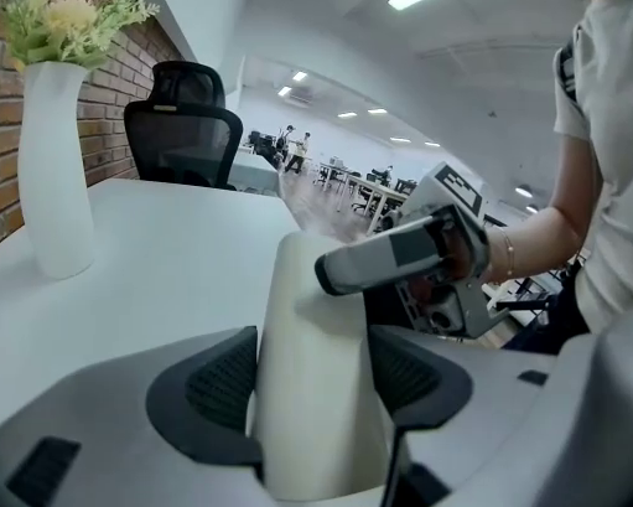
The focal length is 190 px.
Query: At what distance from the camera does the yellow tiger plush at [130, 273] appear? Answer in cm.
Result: No yellow tiger plush in view, so I can't say.
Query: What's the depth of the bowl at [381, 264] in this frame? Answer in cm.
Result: This image doesn't seem to have a bowl in it.
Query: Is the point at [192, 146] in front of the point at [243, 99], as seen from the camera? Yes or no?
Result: yes
